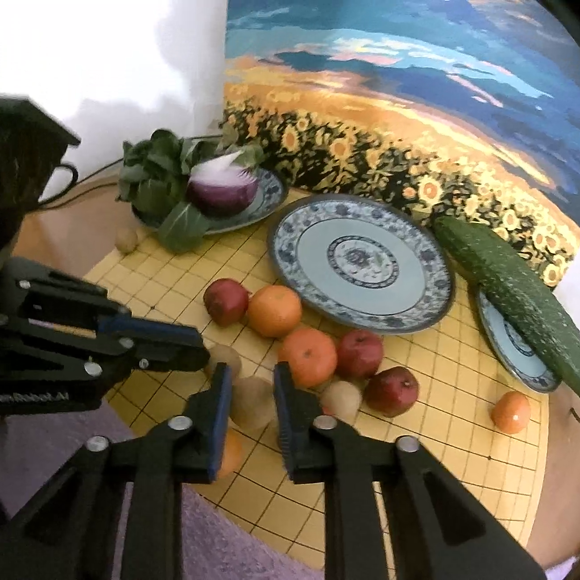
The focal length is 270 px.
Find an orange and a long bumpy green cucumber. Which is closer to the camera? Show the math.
Orange: pixel (309, 351), depth ≈ 14.7 cm
Long bumpy green cucumber: pixel (485, 246), depth ≈ 17.7 cm
Compare the depths: 14.7 < 17.7
Answer: orange
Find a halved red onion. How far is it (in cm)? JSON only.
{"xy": [222, 188], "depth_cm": 21.8}
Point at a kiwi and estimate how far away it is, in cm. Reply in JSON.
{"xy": [252, 395], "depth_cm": 11.2}
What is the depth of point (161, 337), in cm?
13.3
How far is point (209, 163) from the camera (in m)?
0.241
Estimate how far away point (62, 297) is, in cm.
12.3
